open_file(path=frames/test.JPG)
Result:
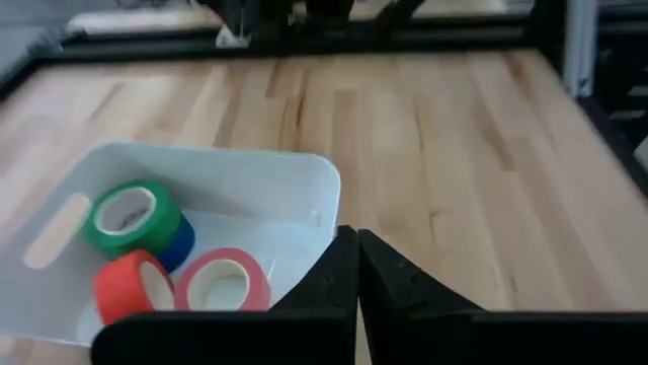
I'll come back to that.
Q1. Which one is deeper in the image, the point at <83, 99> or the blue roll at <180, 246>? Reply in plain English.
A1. Of the blue roll at <180, 246> and the point at <83, 99>, the one farther from the camera is the point at <83, 99>.

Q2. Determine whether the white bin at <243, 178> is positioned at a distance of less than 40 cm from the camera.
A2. yep

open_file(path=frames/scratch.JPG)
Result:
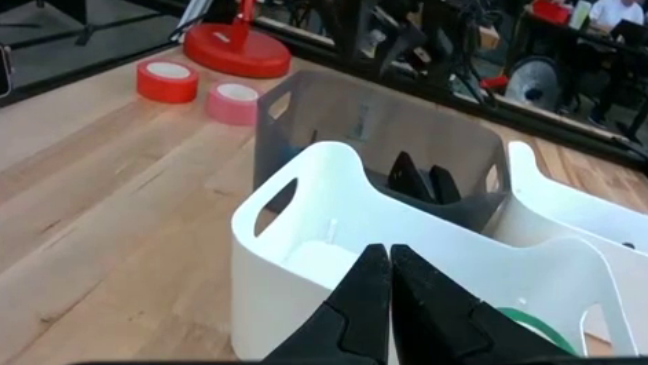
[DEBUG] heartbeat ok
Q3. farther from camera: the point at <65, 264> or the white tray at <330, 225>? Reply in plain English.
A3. Out of the point at <65, 264> and the white tray at <330, 225>, the one further from the camera is the white tray at <330, 225>.

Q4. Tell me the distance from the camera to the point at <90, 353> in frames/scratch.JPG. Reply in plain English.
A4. The point at <90, 353> in frames/scratch.JPG is at a depth of 22.5 cm.

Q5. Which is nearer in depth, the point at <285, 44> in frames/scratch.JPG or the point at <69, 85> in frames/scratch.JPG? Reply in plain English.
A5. Of the point at <285, 44> in frames/scratch.JPG and the point at <69, 85> in frames/scratch.JPG, the one in front from the camera's view is the point at <69, 85> in frames/scratch.JPG.

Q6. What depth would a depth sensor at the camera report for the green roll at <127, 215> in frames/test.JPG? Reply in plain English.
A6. The depth at the green roll at <127, 215> in frames/test.JPG is 24.2 cm.

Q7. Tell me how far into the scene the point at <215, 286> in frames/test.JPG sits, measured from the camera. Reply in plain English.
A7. The depth at the point at <215, 286> in frames/test.JPG is 24.1 cm.

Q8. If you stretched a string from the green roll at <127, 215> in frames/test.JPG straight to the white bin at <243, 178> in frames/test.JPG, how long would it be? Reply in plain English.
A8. A string stretched from the green roll at <127, 215> in frames/test.JPG to the white bin at <243, 178> in frames/test.JPG would measure 8.9 cm.

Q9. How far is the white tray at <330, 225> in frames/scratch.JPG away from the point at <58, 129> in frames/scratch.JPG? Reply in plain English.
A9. Measured point to point, the white tray at <330, 225> in frames/scratch.JPG and the point at <58, 129> in frames/scratch.JPG are 24.6 cm apart.

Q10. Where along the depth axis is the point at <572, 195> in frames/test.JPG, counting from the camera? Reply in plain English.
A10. The z-distance from the camera to the point at <572, 195> in frames/test.JPG is 30.7 cm.

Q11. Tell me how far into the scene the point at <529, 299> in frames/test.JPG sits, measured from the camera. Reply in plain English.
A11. The photo places the point at <529, 299> in frames/test.JPG at a depth of 24.1 cm.

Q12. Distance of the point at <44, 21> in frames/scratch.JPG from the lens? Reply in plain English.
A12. The z-distance from the camera to the point at <44, 21> in frames/scratch.JPG is 280.8 cm.

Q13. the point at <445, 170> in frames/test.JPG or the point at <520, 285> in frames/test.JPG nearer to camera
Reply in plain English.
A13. The point at <445, 170> in frames/test.JPG and the point at <520, 285> in frames/test.JPG differ in depth, and the closer of them is the point at <520, 285> in frames/test.JPG.

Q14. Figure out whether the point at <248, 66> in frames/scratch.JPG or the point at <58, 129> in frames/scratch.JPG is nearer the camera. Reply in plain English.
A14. Looking at the point at <58, 129> in frames/scratch.JPG and the point at <248, 66> in frames/scratch.JPG, what sits nearer the lens is the point at <58, 129> in frames/scratch.JPG.

